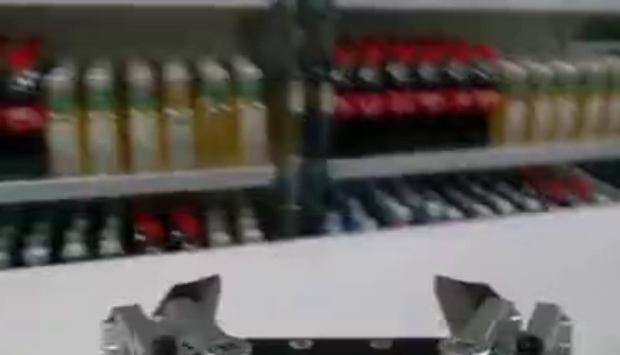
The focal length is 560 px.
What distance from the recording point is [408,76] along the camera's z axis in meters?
1.212

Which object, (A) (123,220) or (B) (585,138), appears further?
(B) (585,138)

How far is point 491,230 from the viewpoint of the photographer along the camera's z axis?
27.51 inches

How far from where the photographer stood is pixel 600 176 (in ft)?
5.160

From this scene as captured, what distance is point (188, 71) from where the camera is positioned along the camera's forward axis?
114.1 cm

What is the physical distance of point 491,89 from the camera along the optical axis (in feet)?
4.187

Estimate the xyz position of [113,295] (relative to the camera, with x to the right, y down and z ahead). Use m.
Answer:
(-0.185, 0.110, 0.518)

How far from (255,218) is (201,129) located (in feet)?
0.884

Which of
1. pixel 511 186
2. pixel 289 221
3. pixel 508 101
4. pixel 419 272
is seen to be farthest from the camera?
pixel 511 186

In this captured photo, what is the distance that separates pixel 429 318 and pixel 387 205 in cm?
81.4

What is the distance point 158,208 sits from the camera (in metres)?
1.217

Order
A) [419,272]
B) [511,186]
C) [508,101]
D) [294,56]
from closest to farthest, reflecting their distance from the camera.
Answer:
[419,272], [294,56], [508,101], [511,186]

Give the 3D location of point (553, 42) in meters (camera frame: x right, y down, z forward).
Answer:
(0.739, -0.410, 1.674)

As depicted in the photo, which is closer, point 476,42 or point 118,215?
point 118,215

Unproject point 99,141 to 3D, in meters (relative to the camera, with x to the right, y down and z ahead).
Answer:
(-0.404, -0.070, 1.048)

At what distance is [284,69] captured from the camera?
105.3 centimetres

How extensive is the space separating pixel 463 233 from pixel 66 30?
1.018 metres

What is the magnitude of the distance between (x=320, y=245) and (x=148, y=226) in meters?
0.598

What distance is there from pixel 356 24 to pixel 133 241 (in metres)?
0.771

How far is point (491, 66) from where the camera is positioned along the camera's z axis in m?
1.264

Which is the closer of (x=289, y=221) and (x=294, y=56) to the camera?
(x=294, y=56)

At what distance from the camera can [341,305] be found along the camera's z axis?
520 millimetres

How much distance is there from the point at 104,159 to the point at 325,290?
674 mm
